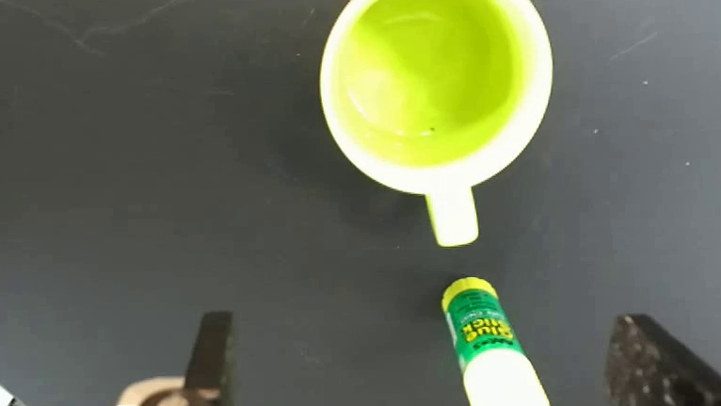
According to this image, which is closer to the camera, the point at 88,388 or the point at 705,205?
the point at 705,205

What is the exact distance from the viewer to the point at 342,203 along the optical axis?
0.378 meters

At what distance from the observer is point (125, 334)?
400 millimetres

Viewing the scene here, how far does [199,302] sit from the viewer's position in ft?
1.294

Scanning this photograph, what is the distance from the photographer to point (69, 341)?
0.401m

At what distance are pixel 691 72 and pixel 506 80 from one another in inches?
4.24

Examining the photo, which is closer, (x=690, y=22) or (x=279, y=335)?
(x=690, y=22)

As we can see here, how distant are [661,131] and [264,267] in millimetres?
219

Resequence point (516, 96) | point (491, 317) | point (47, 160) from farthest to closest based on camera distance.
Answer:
point (47, 160), point (491, 317), point (516, 96)

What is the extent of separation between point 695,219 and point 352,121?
19.5 cm

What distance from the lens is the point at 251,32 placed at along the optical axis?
352 mm

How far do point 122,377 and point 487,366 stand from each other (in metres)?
0.230

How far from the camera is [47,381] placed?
0.409m

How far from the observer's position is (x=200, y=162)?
0.370 metres

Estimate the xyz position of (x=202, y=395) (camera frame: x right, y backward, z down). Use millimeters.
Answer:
(-27, -116, 33)

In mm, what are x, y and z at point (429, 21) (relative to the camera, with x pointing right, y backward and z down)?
(32, -347, -87)

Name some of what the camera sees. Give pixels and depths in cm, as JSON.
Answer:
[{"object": "glue stick", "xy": [482, 343], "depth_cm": 31.9}, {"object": "mug", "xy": [431, 77], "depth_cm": 35.5}]

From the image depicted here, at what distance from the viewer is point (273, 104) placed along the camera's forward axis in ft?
1.188
